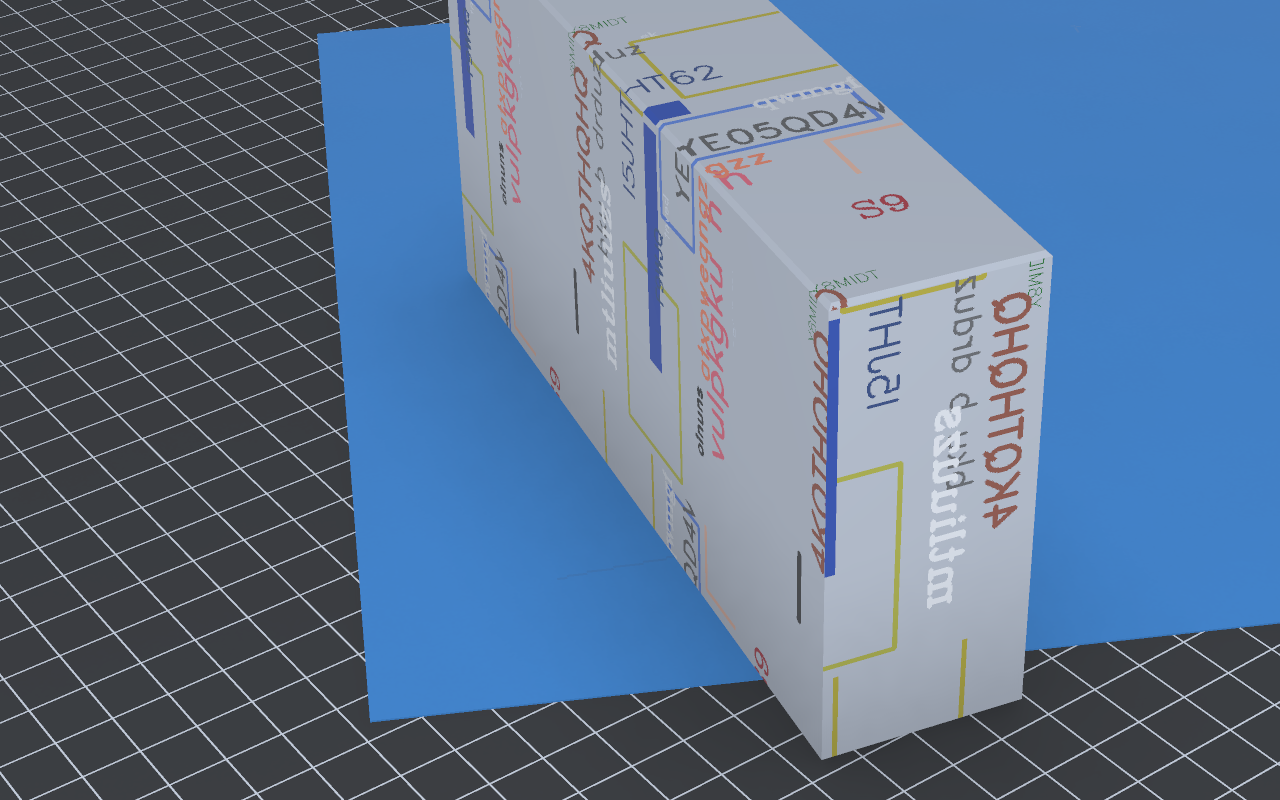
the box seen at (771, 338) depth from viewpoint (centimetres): 39.0
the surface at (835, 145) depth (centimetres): 40.7
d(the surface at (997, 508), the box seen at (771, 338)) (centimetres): 4.5
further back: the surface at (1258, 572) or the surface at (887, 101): surface at (887, 101)
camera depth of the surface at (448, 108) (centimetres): 60.8
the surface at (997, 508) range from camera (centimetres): 40.0
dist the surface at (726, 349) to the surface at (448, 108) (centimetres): 21.5
